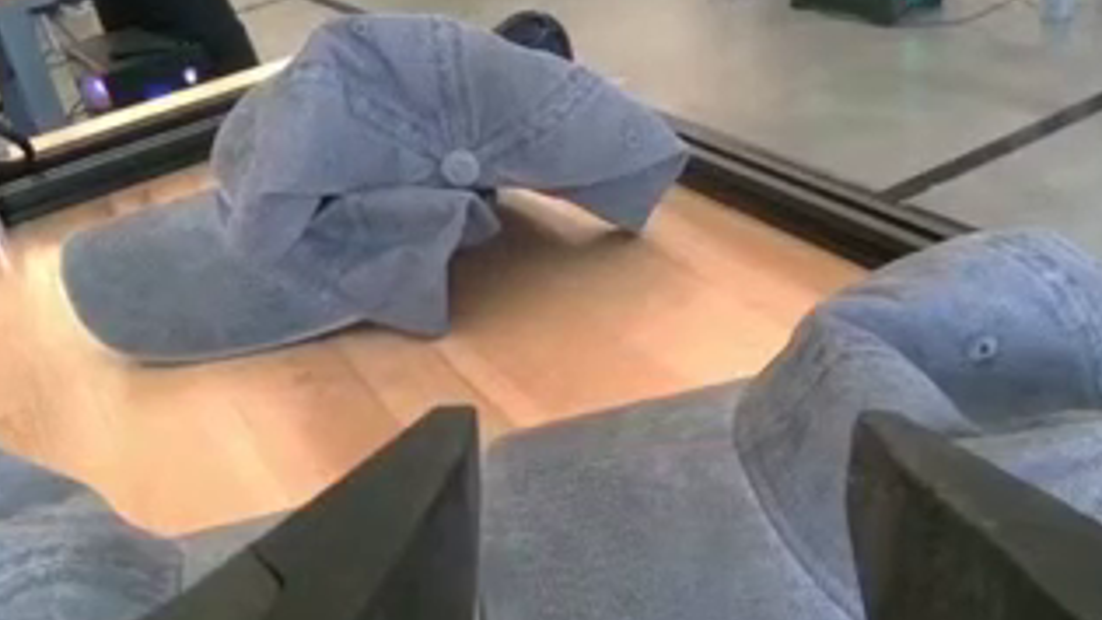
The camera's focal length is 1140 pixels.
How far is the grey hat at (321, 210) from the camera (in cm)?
49.9
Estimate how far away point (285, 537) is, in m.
0.08
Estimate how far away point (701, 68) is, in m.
3.54
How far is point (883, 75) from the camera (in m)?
3.20
